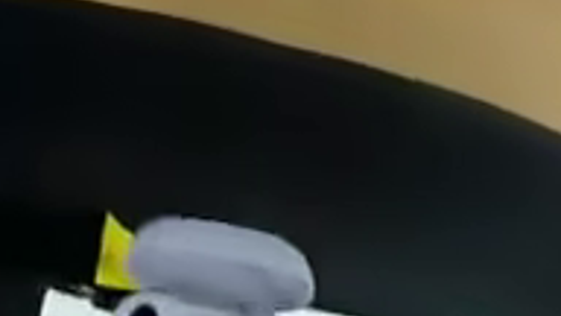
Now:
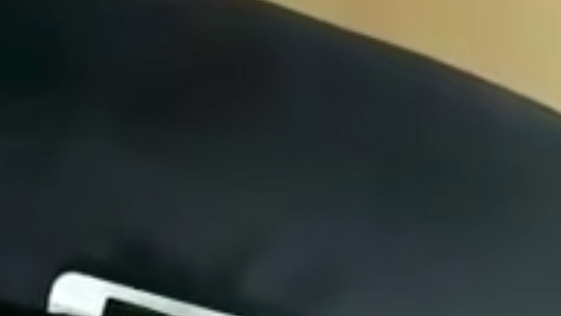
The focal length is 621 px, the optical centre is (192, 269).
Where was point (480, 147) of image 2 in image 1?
[421, 138]
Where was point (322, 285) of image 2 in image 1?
hidden
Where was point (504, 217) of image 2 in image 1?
[446, 196]
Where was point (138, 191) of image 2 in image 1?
[124, 189]
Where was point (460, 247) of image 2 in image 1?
[407, 222]
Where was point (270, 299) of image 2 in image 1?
hidden
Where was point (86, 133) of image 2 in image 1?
[78, 143]
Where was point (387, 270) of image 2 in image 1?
[343, 244]
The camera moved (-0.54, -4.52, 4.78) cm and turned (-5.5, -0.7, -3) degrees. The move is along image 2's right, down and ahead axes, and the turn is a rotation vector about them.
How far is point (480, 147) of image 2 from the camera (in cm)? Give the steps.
Match in image 1: (421, 138)
Lens distortion: too large to triangulate
Depth ≈ 33.0 cm
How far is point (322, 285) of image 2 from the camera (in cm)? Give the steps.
Match in image 1: hidden, so can't triangulate
Depth ≈ 30.9 cm
